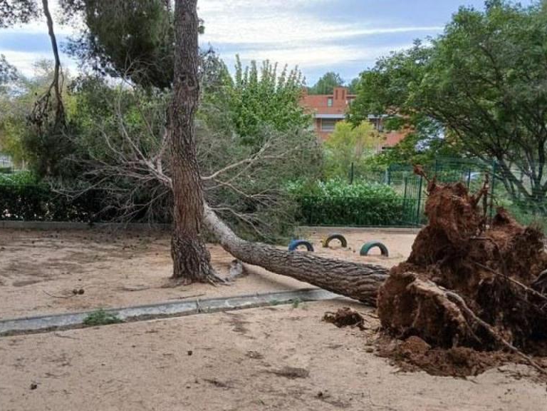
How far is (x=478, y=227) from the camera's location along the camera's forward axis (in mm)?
4692

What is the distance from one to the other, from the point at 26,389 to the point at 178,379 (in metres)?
1.02

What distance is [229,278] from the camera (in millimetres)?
7303

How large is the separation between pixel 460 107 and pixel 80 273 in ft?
44.1

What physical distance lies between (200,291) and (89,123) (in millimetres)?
7382

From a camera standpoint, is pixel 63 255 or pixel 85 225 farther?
pixel 85 225

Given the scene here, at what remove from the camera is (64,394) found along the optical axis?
131 inches

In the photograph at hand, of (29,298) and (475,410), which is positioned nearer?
(475,410)

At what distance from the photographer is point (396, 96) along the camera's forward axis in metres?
17.9

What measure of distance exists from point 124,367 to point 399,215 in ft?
40.7

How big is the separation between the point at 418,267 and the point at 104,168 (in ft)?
26.6

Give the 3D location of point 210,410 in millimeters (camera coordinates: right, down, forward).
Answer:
(-397, 1285, 3183)

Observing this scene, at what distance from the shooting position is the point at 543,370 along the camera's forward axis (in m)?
3.40

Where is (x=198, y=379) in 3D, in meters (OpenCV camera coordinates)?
(-0.54, 1.26, 3.66)

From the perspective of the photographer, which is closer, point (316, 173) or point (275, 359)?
point (275, 359)

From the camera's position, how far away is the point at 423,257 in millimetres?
4881

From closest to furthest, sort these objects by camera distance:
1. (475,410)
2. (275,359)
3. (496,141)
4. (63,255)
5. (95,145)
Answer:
(475,410) < (275,359) < (63,255) < (95,145) < (496,141)

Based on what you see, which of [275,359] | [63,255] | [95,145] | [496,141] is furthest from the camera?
[496,141]

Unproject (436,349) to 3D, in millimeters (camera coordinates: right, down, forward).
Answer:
(1338, 1184, 4302)

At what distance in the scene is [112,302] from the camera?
579 centimetres

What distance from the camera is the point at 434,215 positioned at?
4608 mm

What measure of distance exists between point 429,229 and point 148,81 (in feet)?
31.0

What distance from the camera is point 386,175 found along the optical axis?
17.8 m
